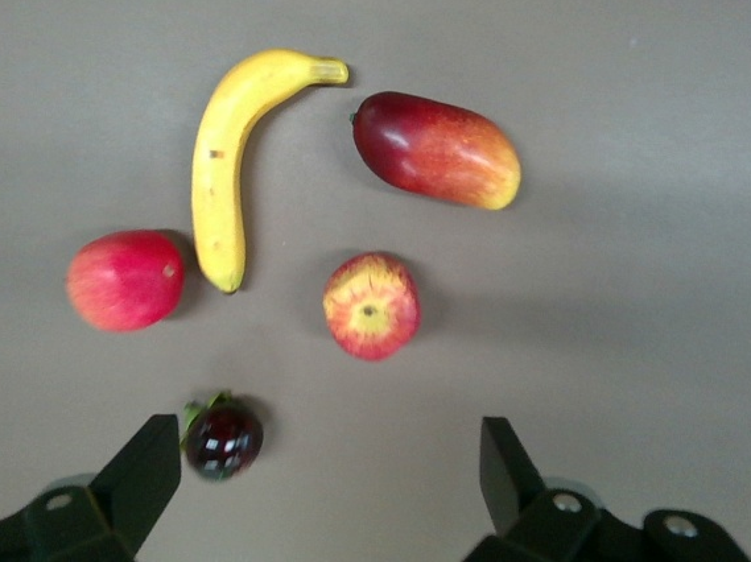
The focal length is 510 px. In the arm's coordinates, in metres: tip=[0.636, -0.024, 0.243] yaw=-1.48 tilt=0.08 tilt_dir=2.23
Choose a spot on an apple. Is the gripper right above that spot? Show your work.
Apple: pixel (371, 298)
Where the gripper would land: (365, 308)
Error right in the picture ≈ 0.004 m
Error up in the picture ≈ 0.007 m
Picture right, in the arm's axes = (cos(yaw), sin(yaw)) = (cos(-1.48), sin(-1.48)) = (0.091, -0.996)
Picture up, in the arm's axes = (-sin(yaw), cos(yaw)) = (0.996, 0.091)
Move = error right * picture right + error up * picture up = 0.004 * (0.091, -0.996) + 0.007 * (0.996, 0.091) = (0.007, -0.003) m
New position = tip + move = (0.636, -0.024) + (0.007, -0.003) = (0.643, -0.027) m
Distance to move = sqrt(0.007^2 + (-0.003)^2) = 0.008 m
Lined up (within 0.02 m)? 0.008 < 0.02, so yes
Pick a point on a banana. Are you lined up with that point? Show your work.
Banana: pixel (265, 79)
Where the gripper would land: (365, 308)
Error right in the picture ≈ -0.068 m
Error up in the picture ≈ 0.156 m
Picture right, in the arm's axes = (cos(yaw), sin(yaw)) = (cos(-1.48), sin(-1.48)) = (0.091, -0.996)
Picture up, in the arm's axes = (-sin(yaw), cos(yaw)) = (0.996, 0.091)
Move = error right * picture right + error up * picture up = -0.068 * (0.091, -0.996) + 0.156 * (0.996, 0.091) = (0.149, 0.082) m
New position = tip + move = (0.636, -0.024) + (0.149, 0.082) = (0.785, 0.058) m
Distance to move = sqrt(0.149^2 + 0.082^2) = 0.170 m
Lined up (within 0.02 m)? 0.170 >= 0.02, so no
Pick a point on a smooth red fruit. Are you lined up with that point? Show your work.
Smooth red fruit: pixel (429, 147)
Where the gripper would land: (365, 308)
Error right in the picture ≈ 0.043 m
Error up in the picture ≈ 0.106 m
Picture right, in the arm's axes = (cos(yaw), sin(yaw)) = (cos(-1.48), sin(-1.48)) = (0.091, -0.996)
Picture up, in the arm's axes = (-sin(yaw), cos(yaw)) = (0.996, 0.091)
Move = error right * picture right + error up * picture up = 0.043 * (0.091, -0.996) + 0.106 * (0.996, 0.091) = (0.109, -0.033) m
New position = tip + move = (0.636, -0.024) + (0.109, -0.033) = (0.745, -0.057) m
Distance to move = sqrt(0.109^2 + (-0.033)^2) = 0.114 m
Lined up (within 0.02 m)? 0.114 >= 0.02, so no
